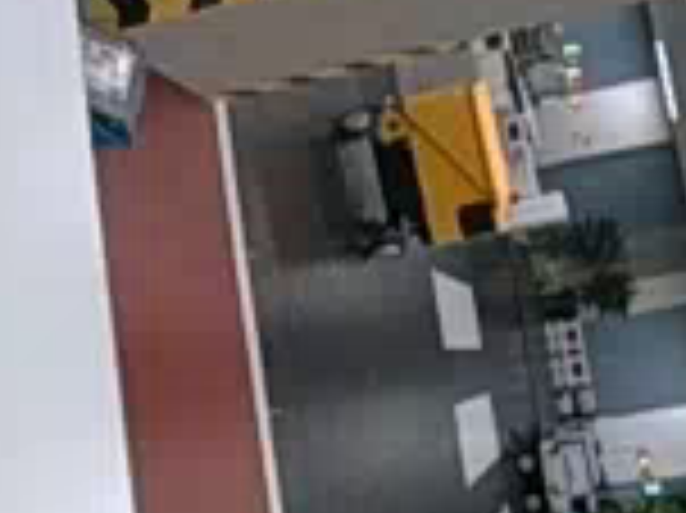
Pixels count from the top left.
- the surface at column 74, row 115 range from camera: 0.55 m
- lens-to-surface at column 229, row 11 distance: 2.42 m
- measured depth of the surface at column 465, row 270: 8.40 m
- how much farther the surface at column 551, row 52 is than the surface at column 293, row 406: 7.15 m
